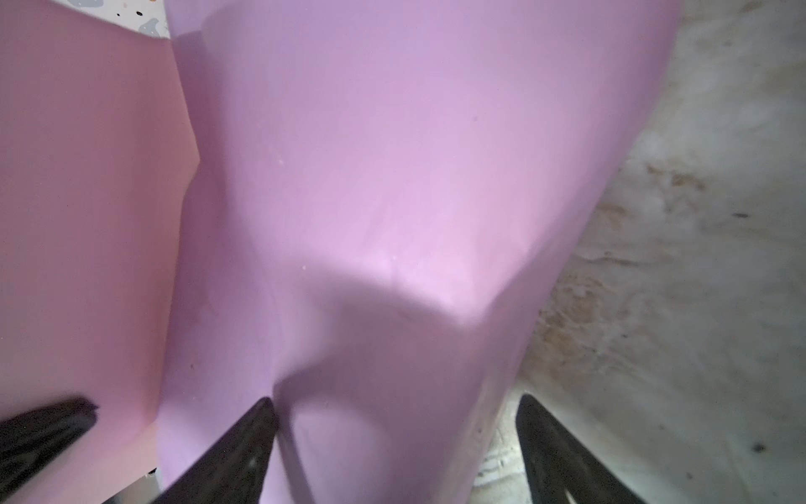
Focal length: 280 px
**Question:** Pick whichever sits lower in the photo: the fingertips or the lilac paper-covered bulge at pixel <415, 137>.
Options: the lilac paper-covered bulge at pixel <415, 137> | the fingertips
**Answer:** the fingertips

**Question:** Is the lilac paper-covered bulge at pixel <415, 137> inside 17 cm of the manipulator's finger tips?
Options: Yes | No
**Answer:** Yes

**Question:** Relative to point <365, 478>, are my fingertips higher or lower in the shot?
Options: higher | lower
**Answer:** higher

